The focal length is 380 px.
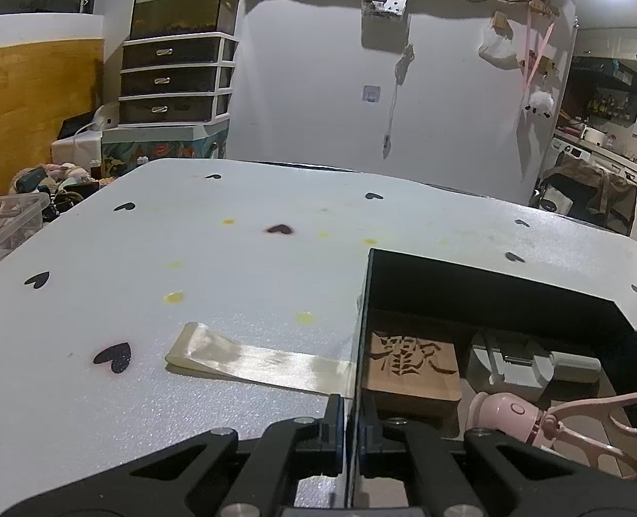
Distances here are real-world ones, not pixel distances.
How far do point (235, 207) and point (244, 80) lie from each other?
0.916m

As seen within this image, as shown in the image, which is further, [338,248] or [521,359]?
[338,248]

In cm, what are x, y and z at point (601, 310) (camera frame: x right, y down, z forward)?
(21.1, 3.1, 22.4)

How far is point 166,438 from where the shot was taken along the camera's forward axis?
0.575 feet

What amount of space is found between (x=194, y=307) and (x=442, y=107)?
3.806 feet

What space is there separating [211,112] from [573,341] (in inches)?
42.13

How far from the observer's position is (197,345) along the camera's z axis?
23.3cm

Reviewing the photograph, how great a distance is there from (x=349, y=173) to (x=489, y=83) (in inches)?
32.22

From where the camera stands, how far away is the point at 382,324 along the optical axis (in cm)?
24.6

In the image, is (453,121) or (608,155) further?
(608,155)

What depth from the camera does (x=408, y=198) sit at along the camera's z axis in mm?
574

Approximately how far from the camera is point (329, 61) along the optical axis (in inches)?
44.86

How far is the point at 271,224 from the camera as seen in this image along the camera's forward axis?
43.1cm

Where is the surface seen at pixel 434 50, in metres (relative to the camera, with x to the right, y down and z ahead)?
(0.357, -0.703, 1.078)

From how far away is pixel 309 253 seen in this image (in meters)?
0.376

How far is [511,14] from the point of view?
95.8 cm

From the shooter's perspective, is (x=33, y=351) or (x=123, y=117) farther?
(x=123, y=117)
